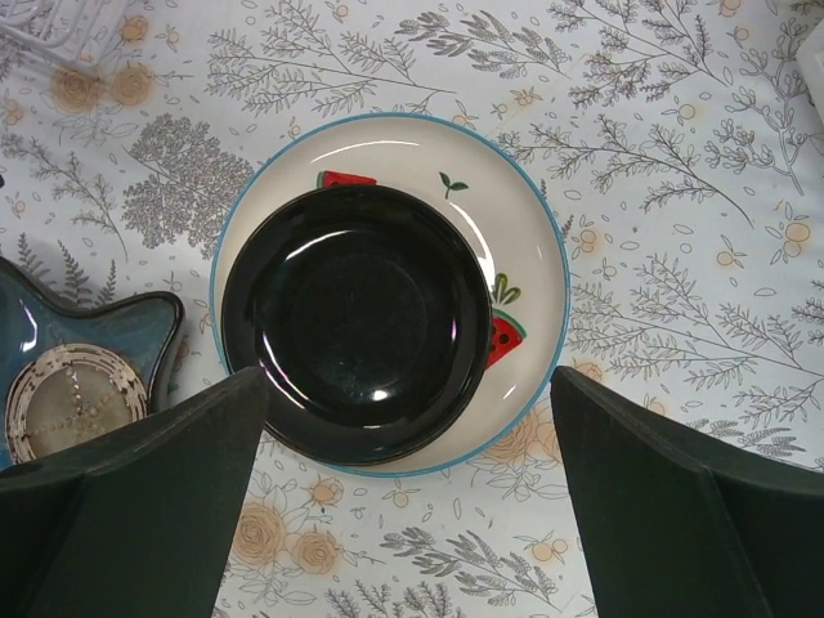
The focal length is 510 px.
(1) If the dark blue star-shaped dish @ <138, 327> were knocked straight sideways toward the farther of the photo's left and right edges, which edge would it head for, left or right?
Solution: right
(2) To lose sight of the dish rack @ <67, 31> as quickly as possible by panning, which way should the camera go, right or left?
Solution: right
